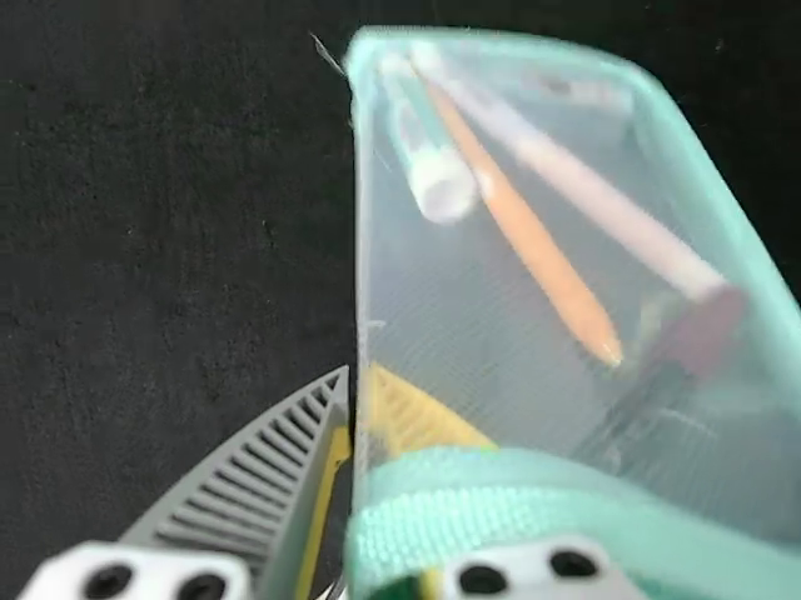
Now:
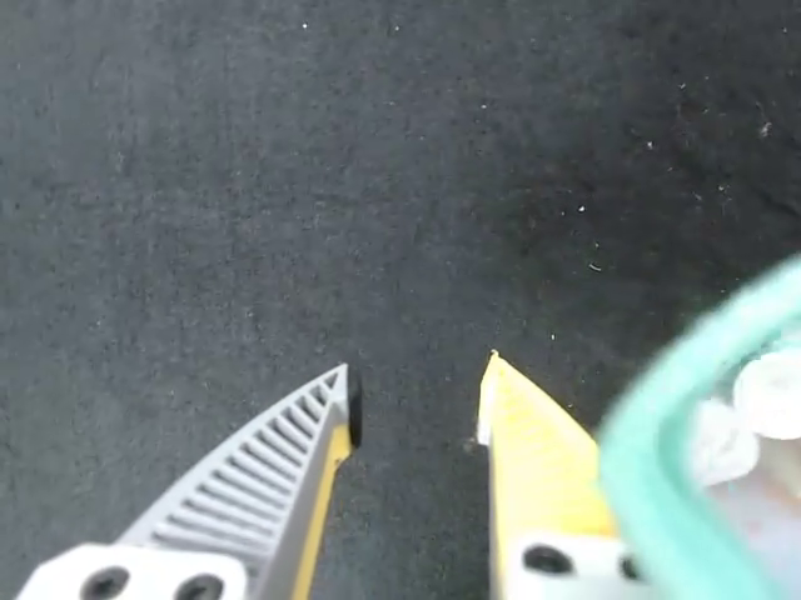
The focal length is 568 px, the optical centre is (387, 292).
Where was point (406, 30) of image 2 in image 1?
out of view
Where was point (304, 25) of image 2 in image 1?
out of view
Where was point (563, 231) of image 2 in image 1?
hidden
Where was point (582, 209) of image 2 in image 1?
hidden
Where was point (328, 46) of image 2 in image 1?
out of view
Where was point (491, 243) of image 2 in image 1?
hidden
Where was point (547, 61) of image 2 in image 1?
out of view
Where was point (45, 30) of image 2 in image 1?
out of view
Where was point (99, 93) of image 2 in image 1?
out of view
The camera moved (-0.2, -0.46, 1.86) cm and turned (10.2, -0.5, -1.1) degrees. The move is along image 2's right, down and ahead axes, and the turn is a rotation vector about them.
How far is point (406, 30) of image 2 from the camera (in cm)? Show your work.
In image 1: out of view, so can't triangulate
Depth ≈ 20.8 cm
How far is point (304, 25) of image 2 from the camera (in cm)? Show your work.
In image 1: out of view, so can't triangulate
Depth ≈ 20.9 cm
